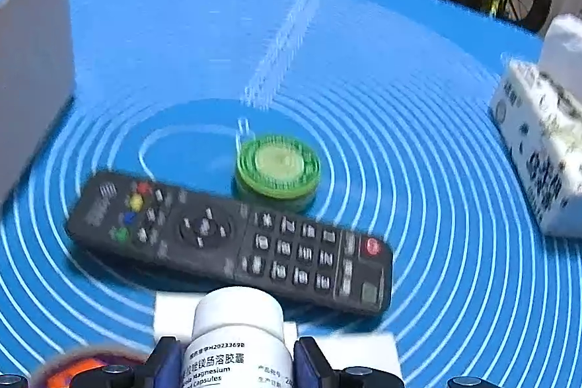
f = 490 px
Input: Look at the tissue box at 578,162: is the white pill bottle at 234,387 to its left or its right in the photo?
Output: left
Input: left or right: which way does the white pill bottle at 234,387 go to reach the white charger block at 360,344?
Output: right
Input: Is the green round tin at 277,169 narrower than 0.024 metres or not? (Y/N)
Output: N
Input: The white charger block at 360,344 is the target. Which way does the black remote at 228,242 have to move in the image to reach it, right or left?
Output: right
